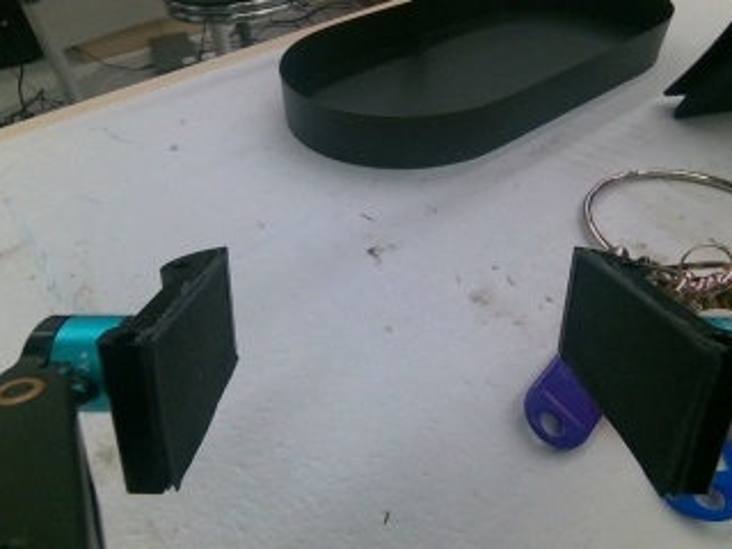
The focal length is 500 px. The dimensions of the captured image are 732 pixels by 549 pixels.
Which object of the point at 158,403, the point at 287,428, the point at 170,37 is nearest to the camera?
the point at 158,403

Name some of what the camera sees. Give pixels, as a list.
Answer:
- keyring (701,223)

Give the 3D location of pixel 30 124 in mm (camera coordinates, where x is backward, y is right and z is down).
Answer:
(-347, -240, -107)

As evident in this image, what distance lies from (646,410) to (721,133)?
26.6 cm

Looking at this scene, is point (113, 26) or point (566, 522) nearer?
point (566, 522)

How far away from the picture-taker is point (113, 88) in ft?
6.37

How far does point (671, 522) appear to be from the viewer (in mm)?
135

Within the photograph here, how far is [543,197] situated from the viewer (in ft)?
0.79

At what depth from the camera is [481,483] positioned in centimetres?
14.5

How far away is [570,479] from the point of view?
0.14 metres

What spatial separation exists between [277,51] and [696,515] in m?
0.40

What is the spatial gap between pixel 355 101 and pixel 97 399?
0.29 m

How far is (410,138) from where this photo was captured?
0.827 ft

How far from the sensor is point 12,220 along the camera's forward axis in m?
0.25

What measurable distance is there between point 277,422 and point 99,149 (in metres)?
0.23

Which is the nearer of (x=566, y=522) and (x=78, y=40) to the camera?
(x=566, y=522)

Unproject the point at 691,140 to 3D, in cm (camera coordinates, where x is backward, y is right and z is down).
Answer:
(-27.3, 17.8, -7.3)

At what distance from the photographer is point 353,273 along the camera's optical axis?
211mm
